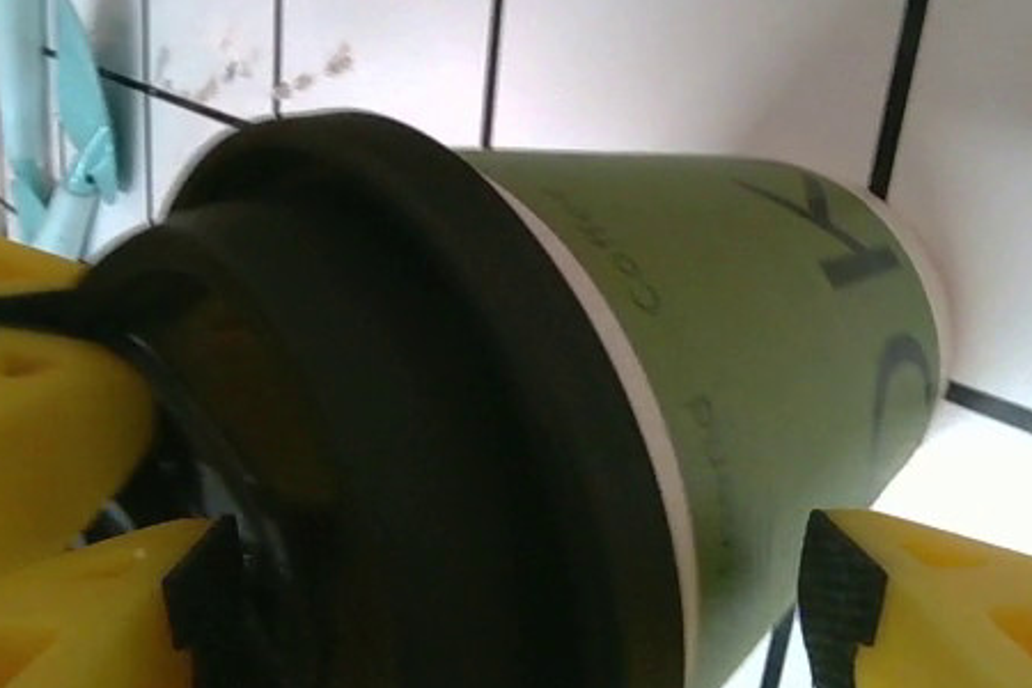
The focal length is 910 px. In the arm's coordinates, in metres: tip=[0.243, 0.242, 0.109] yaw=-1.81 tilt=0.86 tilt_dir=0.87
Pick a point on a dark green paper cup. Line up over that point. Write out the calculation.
Dark green paper cup: at (753, 333)
Going straight down, the gripper lands at: (913, 368)
Error right in the image ≈ 0.011 m (measured in the arm's xy plane; from this camera angle, the point appears left of the landing spot)
Error up in the image ≈ 0.021 m
Image right, in the arm's axes = (cos(yaw), sin(yaw)) = (cos(-1.81), sin(-1.81)) = (-0.237, -0.972)
Image up, in the arm's axes = (-sin(yaw), cos(yaw)) = (0.972, -0.237)
Move = error right × image right + error up × image up = 0.011 × (-0.237, -0.972) + 0.021 × (0.972, -0.237) = (0.018, -0.016) m
Target = tip + move = (0.243, 0.242) + (0.018, -0.016) = (0.261, 0.226) m
Length of the move = √(0.018² + (-0.016)²) = 0.024 m
Lined up before the move (within 0.02 m)? 0.024 ≥ 0.02, so no
